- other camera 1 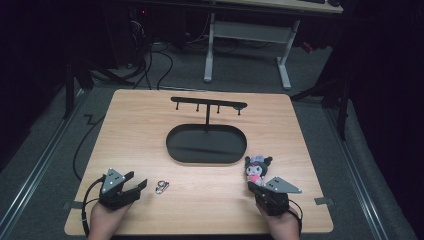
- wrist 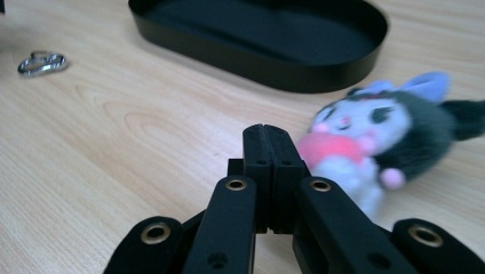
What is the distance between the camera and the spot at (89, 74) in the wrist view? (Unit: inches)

approx. 10.0 in

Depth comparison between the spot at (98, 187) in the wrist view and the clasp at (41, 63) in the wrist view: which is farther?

the clasp at (41, 63) in the wrist view

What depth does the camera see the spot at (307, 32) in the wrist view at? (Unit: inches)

approx. 11.0 in

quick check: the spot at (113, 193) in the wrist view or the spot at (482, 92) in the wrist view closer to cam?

the spot at (113, 193) in the wrist view

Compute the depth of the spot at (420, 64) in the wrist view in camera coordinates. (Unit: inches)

approx. 9.3 in

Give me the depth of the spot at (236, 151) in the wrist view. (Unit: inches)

approx. 7.2 in

